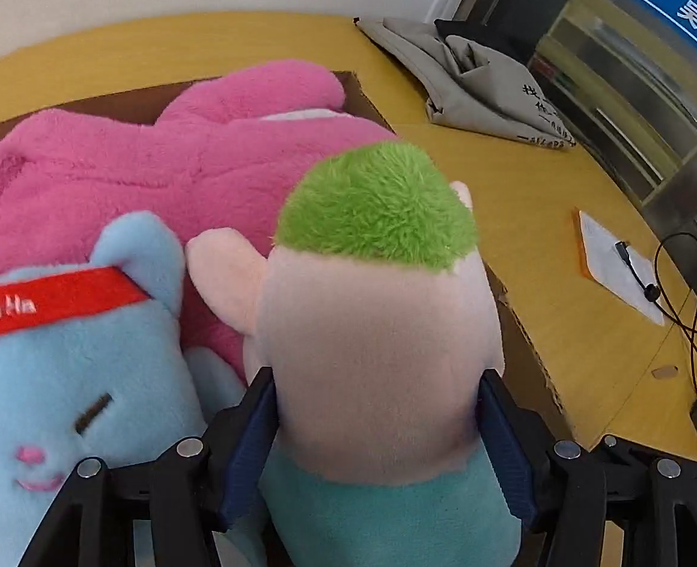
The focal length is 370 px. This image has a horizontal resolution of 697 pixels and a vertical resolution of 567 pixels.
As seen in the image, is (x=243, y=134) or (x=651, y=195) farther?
(x=651, y=195)

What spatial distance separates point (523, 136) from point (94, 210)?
1.783 feet

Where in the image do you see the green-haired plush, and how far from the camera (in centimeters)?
(375,362), 9.3 centimeters

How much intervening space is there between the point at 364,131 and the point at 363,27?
0.533m

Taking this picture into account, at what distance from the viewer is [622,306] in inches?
14.21

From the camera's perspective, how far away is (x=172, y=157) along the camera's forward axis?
147mm

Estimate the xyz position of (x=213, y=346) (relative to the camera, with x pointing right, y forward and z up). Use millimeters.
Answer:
(-57, 149, -27)

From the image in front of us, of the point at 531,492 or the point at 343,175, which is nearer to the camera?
the point at 531,492

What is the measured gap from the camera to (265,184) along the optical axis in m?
0.147

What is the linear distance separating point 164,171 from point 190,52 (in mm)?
378

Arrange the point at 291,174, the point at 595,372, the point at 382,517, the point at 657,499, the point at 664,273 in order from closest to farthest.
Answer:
the point at 657,499 → the point at 382,517 → the point at 291,174 → the point at 595,372 → the point at 664,273

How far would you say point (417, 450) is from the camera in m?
0.095

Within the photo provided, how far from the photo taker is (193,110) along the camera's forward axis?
0.194 metres

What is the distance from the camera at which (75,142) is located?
0.429ft

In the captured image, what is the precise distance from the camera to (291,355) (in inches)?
3.93

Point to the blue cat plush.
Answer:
[33, 380]

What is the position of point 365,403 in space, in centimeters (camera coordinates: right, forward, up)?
(0.4, 9.5, -3.2)

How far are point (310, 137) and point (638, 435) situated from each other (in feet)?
1.291

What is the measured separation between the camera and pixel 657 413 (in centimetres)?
29.0
